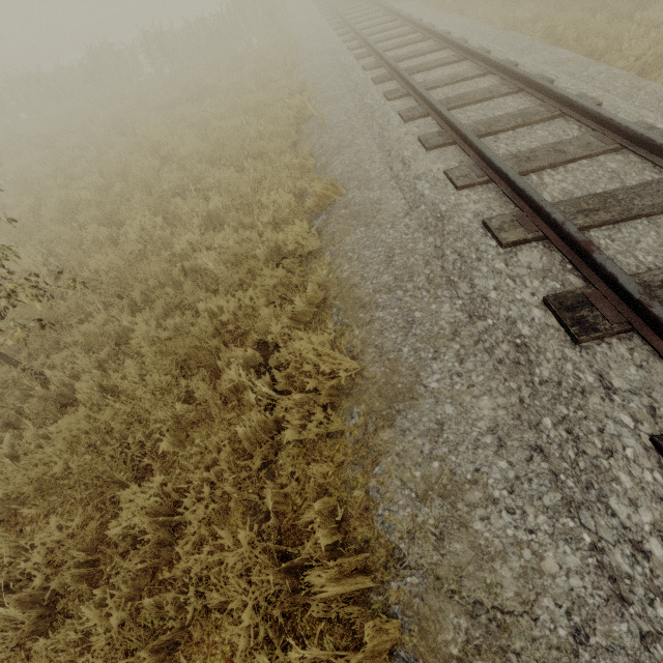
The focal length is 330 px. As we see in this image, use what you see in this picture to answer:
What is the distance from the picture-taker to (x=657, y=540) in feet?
5.74

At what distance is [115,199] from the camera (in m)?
7.20

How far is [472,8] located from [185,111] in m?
10.2

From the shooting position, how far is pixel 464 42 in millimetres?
7148

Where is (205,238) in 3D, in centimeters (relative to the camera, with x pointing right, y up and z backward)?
(-210, 155, -553)

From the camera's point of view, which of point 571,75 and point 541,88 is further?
point 571,75

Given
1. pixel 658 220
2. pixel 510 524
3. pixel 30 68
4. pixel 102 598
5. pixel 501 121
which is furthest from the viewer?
pixel 30 68

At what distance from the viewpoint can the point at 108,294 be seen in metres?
4.66

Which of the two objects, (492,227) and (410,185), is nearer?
(492,227)

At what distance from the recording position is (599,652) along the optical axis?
1.62 metres

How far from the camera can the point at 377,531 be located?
2318mm

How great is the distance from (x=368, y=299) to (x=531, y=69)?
6.15 m

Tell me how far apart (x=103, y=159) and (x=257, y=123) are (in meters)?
4.86

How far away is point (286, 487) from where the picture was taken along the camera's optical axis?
2.92 metres

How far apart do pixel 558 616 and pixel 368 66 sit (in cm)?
1018

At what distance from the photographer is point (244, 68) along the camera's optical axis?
12.0 m

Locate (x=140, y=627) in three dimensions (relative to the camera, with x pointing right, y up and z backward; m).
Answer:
(-1.43, -2.21, -2.48)

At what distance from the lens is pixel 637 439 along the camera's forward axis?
2.03 meters

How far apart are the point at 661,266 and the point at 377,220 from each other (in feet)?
9.17

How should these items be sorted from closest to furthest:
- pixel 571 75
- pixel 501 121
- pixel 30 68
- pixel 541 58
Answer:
pixel 501 121 → pixel 571 75 → pixel 541 58 → pixel 30 68

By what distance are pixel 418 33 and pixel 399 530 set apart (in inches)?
486

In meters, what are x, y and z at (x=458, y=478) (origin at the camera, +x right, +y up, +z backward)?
(0.85, -0.99, -2.23)

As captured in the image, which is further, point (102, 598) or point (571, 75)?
point (571, 75)
